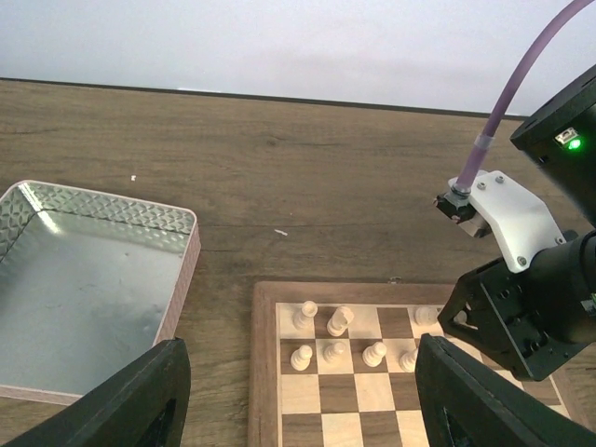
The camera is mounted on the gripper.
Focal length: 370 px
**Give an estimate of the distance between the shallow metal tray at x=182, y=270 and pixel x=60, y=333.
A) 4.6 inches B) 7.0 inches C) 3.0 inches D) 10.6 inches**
A) 4.6 inches

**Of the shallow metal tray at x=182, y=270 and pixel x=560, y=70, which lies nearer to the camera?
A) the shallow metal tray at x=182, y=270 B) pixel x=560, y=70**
A) the shallow metal tray at x=182, y=270

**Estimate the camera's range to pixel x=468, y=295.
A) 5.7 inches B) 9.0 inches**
B) 9.0 inches

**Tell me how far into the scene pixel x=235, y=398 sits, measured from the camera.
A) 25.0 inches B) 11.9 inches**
B) 11.9 inches

